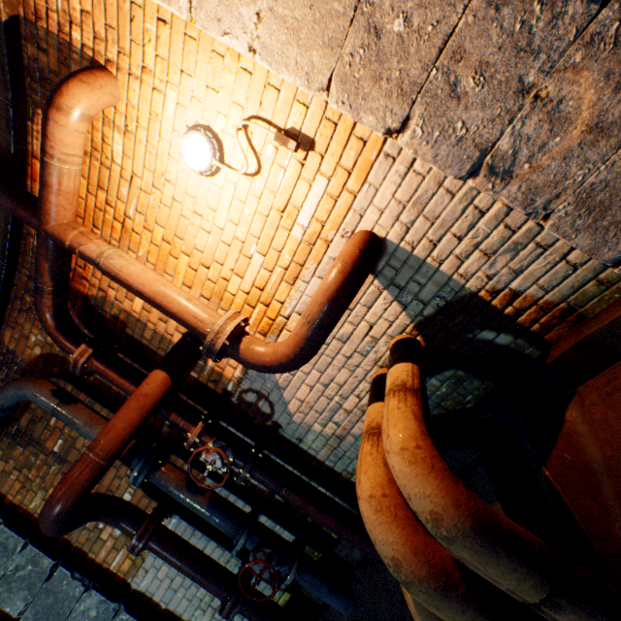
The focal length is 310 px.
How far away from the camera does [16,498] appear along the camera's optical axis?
3.37 m

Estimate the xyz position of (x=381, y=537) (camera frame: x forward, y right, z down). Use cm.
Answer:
(129, 30, 94)

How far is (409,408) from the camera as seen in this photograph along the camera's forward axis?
4.64 ft

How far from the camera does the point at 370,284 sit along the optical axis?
207 centimetres

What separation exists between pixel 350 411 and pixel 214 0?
8.65ft

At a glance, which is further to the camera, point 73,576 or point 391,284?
point 73,576

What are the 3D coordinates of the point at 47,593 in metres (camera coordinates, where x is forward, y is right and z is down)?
(3.12, -2.65, 2.85)

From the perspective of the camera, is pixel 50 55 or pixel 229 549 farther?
pixel 229 549

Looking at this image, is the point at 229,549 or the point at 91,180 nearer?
the point at 91,180

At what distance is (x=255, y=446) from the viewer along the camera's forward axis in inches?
104

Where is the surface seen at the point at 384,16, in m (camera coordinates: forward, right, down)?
(1.22, 0.29, -1.16)

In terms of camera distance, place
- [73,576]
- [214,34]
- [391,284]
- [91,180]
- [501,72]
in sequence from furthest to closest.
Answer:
1. [73,576]
2. [91,180]
3. [391,284]
4. [214,34]
5. [501,72]

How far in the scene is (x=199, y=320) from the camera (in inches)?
83.7

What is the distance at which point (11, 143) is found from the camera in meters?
2.39

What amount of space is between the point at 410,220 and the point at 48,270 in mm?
2653

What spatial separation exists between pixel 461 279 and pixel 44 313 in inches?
126

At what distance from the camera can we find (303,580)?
2676mm

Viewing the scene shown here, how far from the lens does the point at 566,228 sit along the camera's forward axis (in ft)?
4.51

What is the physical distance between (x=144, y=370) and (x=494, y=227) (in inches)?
120

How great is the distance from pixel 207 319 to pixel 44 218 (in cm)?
134

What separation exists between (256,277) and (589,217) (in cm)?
189

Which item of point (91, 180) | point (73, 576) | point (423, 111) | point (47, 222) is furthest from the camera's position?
point (73, 576)

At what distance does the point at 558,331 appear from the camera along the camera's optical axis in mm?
1802
